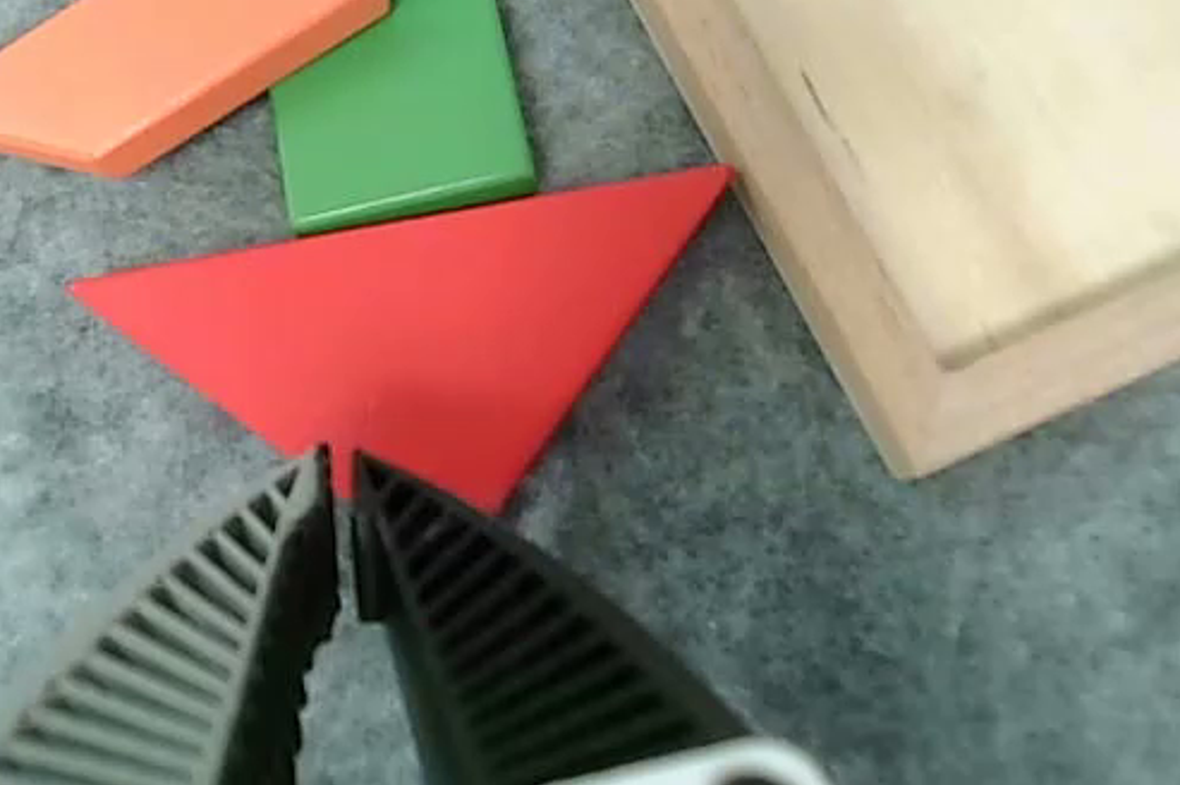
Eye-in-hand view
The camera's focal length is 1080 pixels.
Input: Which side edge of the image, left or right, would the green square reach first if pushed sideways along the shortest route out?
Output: left
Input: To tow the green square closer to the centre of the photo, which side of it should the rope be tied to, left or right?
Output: right
